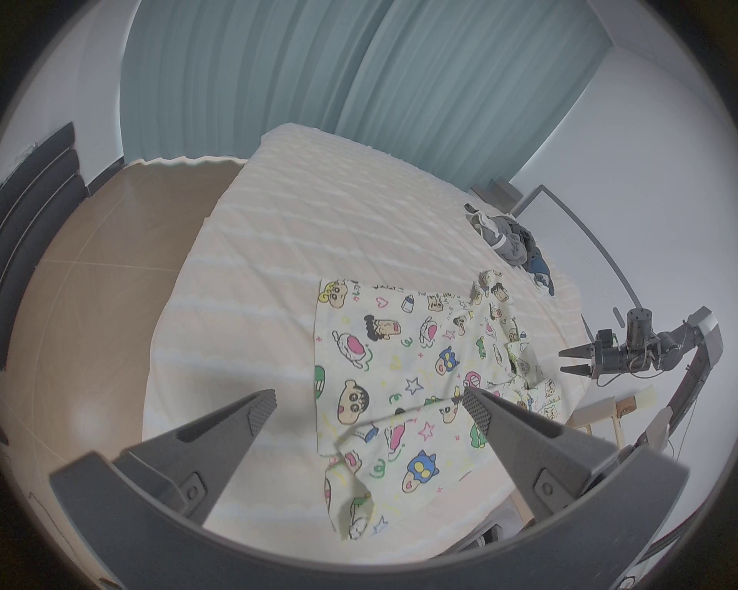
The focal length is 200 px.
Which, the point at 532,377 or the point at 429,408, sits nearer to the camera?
the point at 429,408

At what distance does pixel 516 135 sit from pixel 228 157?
2.284 m

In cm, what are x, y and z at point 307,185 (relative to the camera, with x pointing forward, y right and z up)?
(46.6, -15.8, 28.4)

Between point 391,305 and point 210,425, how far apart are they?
0.308m

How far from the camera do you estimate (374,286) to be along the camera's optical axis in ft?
1.126

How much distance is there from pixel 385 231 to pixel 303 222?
197 millimetres

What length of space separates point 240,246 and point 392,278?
27.7 centimetres

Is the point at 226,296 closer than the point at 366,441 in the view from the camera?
No

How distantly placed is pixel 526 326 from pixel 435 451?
1.729ft

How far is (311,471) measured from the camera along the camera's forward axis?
0.160m

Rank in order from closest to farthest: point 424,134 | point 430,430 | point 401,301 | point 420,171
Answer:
point 430,430, point 401,301, point 420,171, point 424,134

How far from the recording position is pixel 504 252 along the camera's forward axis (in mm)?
706

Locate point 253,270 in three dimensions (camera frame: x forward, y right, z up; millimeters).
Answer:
(274, -172, 36)

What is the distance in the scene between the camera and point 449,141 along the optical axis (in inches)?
46.64

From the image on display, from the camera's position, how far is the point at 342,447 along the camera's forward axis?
0.581ft

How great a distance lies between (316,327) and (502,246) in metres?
0.789

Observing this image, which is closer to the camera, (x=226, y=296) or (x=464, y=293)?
(x=226, y=296)

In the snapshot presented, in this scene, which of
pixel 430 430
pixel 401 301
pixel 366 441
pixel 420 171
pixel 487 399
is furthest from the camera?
pixel 420 171

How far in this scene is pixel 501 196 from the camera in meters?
1.619

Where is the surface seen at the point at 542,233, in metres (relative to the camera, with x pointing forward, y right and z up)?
(1.302, 1.484, 0.521)

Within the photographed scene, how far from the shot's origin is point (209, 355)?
0.616ft

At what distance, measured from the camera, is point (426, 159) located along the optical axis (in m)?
1.297

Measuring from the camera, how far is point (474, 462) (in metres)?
0.219
